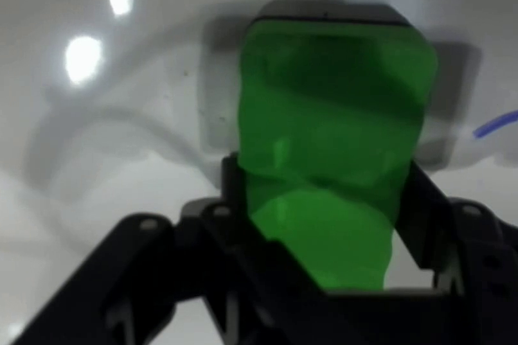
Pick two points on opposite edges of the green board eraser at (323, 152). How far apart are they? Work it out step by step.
Actual size ~ 5.2 cm
Edges: (239, 149), (412, 157)
Size in pixels = sqrt((412 - 239)**2 + (157 - 149)**2) = 173 px
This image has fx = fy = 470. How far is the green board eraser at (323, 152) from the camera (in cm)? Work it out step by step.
Distance = focal length * actual size / size in pixels = 470 * 5.2 / 173 = 14.1 cm
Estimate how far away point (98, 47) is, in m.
0.15
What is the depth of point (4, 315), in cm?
20.5
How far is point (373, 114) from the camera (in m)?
0.14
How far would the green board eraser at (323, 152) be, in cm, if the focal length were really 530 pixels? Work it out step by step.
Distance = focal length * actual size / size in pixels = 530 * 5.2 / 173 = 15.9 cm
